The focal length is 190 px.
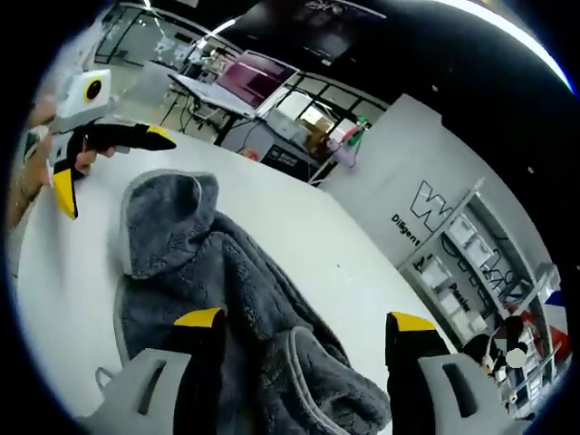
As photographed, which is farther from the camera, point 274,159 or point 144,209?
point 274,159

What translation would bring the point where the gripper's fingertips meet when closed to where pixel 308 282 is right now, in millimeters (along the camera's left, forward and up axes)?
(-1, 198, -41)

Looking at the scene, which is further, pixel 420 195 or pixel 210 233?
pixel 420 195

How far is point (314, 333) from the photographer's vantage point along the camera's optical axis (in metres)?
0.217

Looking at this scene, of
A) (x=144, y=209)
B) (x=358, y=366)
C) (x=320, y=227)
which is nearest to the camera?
(x=144, y=209)

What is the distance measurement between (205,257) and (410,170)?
2786mm

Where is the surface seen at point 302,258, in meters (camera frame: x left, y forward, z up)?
(-0.001, 0.372, -0.062)

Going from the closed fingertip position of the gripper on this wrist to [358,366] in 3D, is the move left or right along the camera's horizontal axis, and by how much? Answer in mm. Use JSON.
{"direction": "right", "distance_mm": 76}

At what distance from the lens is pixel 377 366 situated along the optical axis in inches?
9.80

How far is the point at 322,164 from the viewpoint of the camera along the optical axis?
2642mm

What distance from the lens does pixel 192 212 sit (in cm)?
16.9

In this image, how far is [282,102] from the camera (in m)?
4.542

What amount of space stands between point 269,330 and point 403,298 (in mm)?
647

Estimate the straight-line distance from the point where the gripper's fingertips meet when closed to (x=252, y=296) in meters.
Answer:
0.074

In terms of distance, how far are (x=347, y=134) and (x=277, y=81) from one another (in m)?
1.985

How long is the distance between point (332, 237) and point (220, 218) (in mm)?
425

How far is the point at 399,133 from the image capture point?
2.293 m

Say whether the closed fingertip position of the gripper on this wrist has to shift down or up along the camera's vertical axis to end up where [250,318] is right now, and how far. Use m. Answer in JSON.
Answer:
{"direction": "down", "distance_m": 0.029}

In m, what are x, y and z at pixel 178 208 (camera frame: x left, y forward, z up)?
(0.120, 0.160, 0.018)

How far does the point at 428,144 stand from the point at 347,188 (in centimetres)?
141.6

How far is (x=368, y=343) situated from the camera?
28.9cm

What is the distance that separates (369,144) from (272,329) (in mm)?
2882

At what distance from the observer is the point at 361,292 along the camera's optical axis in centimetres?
43.0

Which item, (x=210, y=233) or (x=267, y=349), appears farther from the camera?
(x=210, y=233)

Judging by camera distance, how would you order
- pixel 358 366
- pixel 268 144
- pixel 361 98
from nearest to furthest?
pixel 358 366
pixel 268 144
pixel 361 98

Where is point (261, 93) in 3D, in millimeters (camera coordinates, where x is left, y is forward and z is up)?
(147, 568, 488)

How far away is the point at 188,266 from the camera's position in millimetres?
144
